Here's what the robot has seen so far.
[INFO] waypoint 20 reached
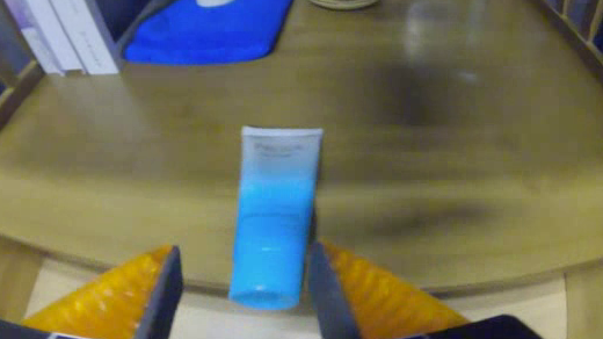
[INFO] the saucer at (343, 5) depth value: 31.1cm
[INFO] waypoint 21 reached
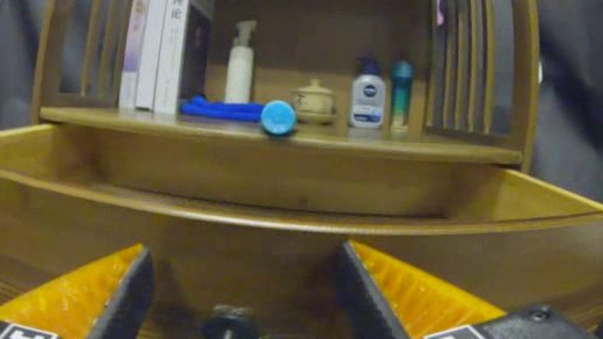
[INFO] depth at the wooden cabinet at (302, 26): 64.2cm
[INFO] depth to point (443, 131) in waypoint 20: 22.2cm
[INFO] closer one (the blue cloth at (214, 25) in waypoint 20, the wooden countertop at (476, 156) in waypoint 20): the wooden countertop
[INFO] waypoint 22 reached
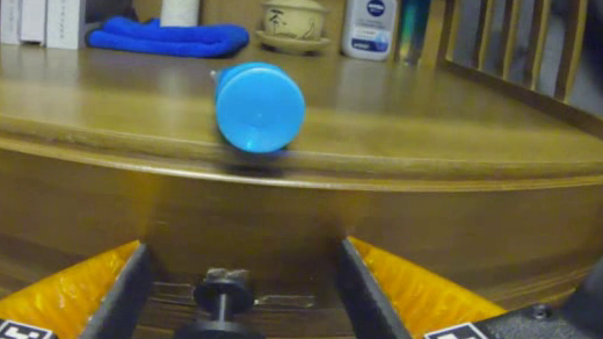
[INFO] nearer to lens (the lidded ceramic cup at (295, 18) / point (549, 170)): point (549, 170)
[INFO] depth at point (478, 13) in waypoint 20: 31.3cm
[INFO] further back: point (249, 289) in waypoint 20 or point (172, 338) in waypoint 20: point (172, 338) in waypoint 20
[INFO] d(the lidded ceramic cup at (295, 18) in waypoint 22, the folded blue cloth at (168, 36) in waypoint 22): 13.9cm
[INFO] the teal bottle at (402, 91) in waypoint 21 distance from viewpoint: 66.1cm
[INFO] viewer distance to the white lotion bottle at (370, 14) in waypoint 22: 40.4cm
